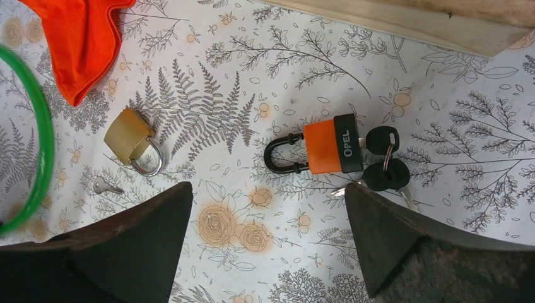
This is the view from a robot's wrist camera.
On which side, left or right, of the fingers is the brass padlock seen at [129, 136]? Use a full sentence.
Horizontally, the brass padlock seen at [129, 136] is offset from the gripper to the left.

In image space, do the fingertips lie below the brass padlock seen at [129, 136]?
Yes.

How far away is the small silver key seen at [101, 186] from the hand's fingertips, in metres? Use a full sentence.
The distance separating the small silver key seen at [101, 186] from the fingertips is 0.253 metres.

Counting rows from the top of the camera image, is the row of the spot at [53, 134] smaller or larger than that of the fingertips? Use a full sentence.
The row number is smaller for the spot at [53, 134].

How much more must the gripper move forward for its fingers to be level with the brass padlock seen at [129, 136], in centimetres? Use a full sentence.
Ignoring sideways offset, the brass padlock seen at [129, 136] is ahead of the fingertips along the gripper's axis by 10.9 centimetres.

